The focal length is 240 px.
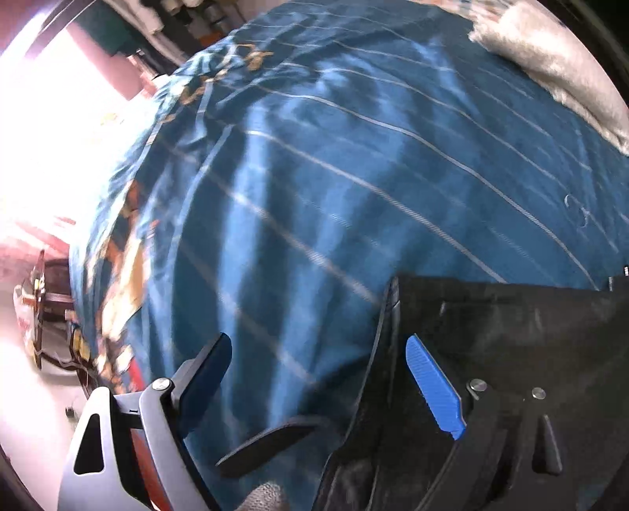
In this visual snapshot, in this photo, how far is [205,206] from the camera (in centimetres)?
21.1

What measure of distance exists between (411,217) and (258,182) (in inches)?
5.19

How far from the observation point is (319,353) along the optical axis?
15.5 centimetres

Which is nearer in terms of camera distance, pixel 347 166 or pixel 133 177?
pixel 347 166

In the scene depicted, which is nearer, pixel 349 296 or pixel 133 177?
pixel 349 296

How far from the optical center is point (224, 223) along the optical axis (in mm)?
200

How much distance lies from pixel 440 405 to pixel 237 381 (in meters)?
0.146

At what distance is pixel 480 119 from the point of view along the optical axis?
0.177 meters

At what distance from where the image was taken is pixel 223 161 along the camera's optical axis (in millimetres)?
221

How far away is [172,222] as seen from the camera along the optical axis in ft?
0.714

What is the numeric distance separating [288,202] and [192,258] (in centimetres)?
10.0

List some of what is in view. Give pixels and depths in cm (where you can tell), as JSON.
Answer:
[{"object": "loose black strap", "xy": [267, 440]}, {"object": "black jacket", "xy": [511, 334]}, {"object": "fuzzy white blanket", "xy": [550, 70]}, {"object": "blue striped bedsheet", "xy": [354, 177], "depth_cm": 18.4}]

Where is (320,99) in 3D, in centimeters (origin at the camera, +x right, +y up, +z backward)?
(0.1, 17.3, -21.3)

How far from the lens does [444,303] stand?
0.459ft

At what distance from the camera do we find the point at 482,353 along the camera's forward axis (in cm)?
13.1

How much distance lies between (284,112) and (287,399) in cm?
26.6

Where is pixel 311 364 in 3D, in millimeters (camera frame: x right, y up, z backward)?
(-5, -67, -154)
